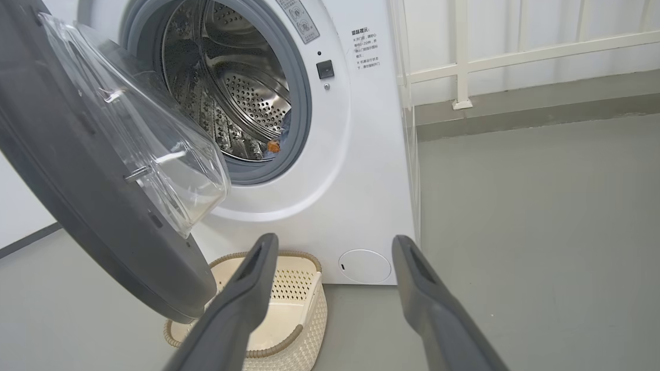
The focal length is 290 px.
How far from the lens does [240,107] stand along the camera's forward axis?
778 millimetres

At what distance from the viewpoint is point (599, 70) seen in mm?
1068

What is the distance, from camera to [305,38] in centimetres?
38.9

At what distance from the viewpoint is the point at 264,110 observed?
77.4cm

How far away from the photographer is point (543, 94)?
3.531 feet

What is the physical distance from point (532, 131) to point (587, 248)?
0.597m

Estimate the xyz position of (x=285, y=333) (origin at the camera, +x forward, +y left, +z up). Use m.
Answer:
(0.561, 0.088, -0.294)

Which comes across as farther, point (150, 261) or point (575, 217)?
point (575, 217)

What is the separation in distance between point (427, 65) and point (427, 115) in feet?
0.617

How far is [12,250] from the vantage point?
1.245 meters

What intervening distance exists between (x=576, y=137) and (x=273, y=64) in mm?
958

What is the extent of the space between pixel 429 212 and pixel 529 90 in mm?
788

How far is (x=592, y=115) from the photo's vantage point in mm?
982

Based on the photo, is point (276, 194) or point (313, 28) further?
point (276, 194)

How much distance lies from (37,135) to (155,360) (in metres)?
0.606

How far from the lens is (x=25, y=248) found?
129.3cm

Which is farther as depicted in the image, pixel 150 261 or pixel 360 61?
pixel 360 61

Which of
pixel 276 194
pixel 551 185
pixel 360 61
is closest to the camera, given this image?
pixel 360 61

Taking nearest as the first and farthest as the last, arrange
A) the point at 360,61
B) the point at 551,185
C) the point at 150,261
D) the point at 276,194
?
the point at 150,261 → the point at 360,61 → the point at 276,194 → the point at 551,185

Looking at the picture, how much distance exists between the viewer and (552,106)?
3.272 feet

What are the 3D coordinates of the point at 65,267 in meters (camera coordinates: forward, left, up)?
(1.028, 0.991, -0.306)

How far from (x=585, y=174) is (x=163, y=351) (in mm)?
1109

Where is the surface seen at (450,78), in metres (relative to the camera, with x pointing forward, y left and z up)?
(1.146, -0.476, 0.419)
